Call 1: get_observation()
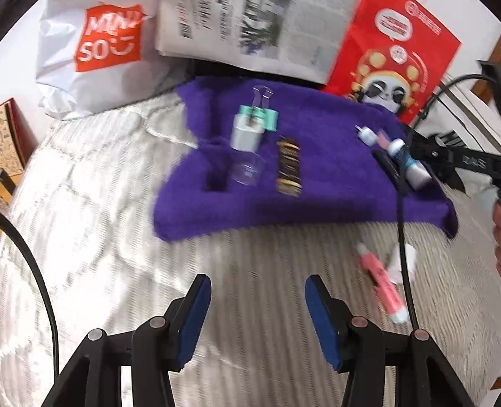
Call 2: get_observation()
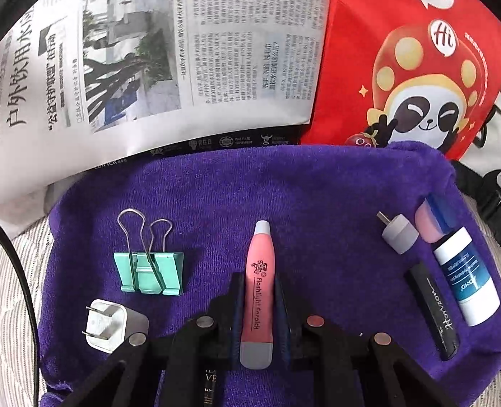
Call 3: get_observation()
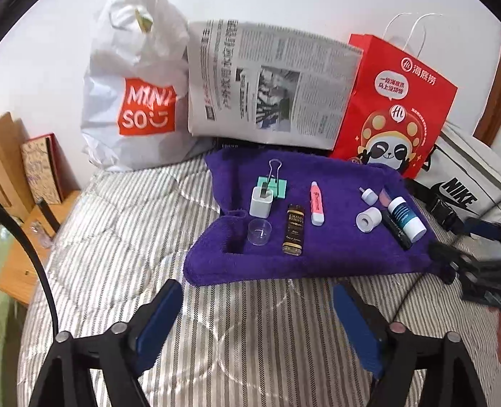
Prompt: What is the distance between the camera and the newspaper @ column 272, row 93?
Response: 12.2 inches

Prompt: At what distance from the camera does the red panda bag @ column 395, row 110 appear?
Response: 12.3 inches

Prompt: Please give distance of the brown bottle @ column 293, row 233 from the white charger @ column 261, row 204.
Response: 2.1 inches

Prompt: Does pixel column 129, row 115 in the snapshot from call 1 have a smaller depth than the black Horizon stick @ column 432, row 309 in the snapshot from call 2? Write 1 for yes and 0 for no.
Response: 0

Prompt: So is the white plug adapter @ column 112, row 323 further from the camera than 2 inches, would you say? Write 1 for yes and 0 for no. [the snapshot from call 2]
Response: 1

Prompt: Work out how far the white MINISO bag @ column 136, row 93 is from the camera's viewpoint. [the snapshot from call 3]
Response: 9.6 inches

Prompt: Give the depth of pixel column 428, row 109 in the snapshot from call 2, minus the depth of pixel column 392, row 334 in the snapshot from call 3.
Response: 2.9 inches

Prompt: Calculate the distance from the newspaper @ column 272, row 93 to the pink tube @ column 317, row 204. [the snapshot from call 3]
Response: 7.2 inches

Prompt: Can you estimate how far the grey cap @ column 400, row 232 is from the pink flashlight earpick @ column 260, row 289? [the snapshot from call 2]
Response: 4.0 inches

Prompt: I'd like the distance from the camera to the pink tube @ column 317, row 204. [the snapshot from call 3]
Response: 11.9 inches

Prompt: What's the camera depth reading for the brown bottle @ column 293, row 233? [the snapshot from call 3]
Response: 10.3 inches

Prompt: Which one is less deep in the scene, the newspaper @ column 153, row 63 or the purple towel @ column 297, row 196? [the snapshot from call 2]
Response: the newspaper

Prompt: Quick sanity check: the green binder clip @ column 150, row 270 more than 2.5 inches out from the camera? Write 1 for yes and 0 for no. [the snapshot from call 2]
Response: 1

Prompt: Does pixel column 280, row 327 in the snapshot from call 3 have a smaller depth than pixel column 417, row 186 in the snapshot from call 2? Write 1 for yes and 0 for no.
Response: 0

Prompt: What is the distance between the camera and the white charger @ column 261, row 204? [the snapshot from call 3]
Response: 10.7 inches

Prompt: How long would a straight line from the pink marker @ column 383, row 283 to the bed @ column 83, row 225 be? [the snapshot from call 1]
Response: 10.8 inches

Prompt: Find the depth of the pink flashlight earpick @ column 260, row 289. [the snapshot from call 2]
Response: 4.3 inches

